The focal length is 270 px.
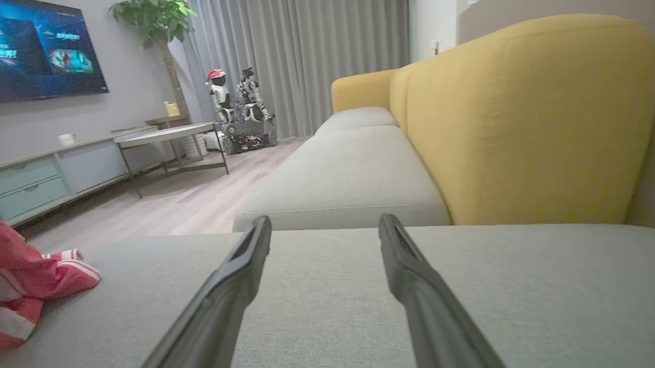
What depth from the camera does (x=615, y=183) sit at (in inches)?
19.02

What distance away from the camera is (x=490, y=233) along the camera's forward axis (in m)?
0.409

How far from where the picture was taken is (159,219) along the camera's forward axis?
5.377 feet

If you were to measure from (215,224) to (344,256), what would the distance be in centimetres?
125.1

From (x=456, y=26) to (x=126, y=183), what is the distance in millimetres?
3133

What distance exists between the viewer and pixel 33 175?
161.9cm

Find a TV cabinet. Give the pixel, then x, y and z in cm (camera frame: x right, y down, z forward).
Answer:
(32, 181), at (-189.2, -2.5, 161.0)

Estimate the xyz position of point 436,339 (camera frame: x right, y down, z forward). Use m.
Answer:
(0.027, 0.038, 0.063)

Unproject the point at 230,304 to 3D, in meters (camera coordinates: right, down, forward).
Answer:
(-0.026, 0.032, 0.070)

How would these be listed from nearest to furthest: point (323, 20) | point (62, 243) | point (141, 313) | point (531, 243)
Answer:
point (141, 313), point (531, 243), point (62, 243), point (323, 20)

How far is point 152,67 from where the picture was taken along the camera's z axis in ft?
10.121

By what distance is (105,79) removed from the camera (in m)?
2.518

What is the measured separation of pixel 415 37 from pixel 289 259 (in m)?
3.192

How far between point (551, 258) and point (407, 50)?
355.5 centimetres

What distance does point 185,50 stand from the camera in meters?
3.786

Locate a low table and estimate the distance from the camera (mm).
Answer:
[168, 136], 1993 mm

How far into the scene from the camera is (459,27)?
1.552 meters

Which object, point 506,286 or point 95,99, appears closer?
point 506,286

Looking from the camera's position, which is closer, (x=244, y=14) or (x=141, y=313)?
(x=141, y=313)
